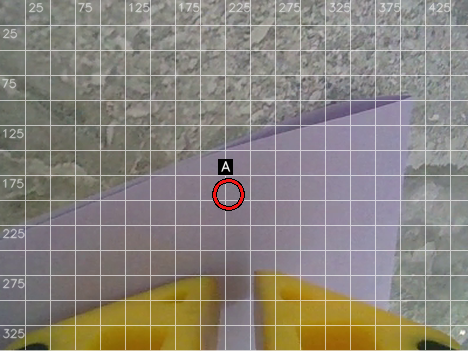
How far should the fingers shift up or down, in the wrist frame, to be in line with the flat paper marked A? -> 2.2 cm up in the wrist view.
